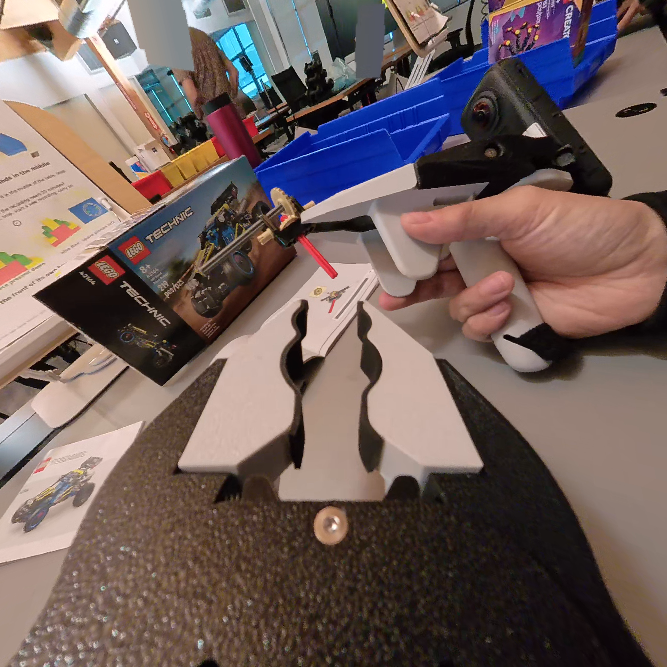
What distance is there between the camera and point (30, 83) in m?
4.65

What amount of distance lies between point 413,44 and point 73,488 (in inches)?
48.64

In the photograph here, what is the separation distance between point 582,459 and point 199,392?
0.577 feet

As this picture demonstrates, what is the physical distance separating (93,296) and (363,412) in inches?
11.56

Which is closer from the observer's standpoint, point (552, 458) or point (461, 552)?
point (461, 552)

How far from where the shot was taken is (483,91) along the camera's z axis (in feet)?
0.63

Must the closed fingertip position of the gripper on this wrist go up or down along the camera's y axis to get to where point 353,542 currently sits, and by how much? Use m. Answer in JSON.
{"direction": "down", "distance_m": 0.050}

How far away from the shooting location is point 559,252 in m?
0.14

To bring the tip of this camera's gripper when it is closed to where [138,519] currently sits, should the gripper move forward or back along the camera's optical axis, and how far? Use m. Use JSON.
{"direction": "back", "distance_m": 0.098}

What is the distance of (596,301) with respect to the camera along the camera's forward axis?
0.14 m

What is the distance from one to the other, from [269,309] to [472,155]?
0.27 metres

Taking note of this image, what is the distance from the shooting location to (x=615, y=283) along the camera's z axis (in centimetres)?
13.9

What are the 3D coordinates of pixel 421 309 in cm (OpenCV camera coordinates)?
(7.9, -2.1, 24.9)

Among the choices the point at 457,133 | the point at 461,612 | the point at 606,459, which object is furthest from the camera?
the point at 457,133

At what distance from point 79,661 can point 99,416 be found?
1.270ft

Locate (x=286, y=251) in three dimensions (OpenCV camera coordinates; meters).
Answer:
(-0.069, -0.120, 0.410)

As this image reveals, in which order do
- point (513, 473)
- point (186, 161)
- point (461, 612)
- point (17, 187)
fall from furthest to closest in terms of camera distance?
point (186, 161)
point (17, 187)
point (513, 473)
point (461, 612)

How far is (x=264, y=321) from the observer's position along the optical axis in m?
0.34

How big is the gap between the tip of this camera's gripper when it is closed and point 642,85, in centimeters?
64.2

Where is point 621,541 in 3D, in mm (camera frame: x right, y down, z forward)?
(118, 85, 115)

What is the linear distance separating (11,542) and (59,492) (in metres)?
0.04

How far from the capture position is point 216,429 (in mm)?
71

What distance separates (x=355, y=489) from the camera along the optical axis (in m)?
0.17

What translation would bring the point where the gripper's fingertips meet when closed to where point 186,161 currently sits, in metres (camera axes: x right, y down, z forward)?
(-0.860, -0.990, 1.484)

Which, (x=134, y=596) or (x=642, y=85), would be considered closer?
(x=134, y=596)

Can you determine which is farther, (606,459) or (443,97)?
(443,97)

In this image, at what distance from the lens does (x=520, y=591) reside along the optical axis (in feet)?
0.14
